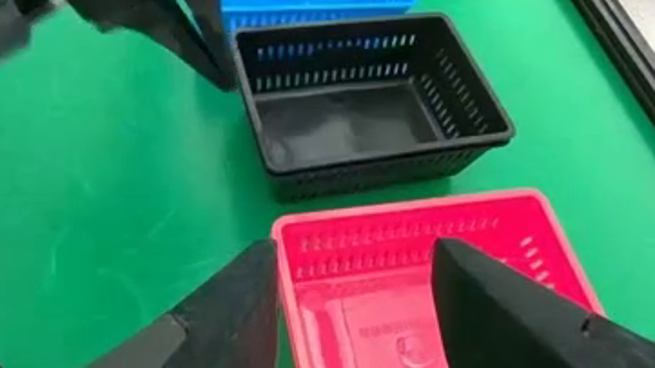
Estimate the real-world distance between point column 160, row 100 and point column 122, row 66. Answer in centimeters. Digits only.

4.1

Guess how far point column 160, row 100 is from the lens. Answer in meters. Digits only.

0.390

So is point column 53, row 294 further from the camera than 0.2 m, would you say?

Yep

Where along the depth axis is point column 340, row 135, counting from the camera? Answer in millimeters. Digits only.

393

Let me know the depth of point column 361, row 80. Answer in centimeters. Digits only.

41.7

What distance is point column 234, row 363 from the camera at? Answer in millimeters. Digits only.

67

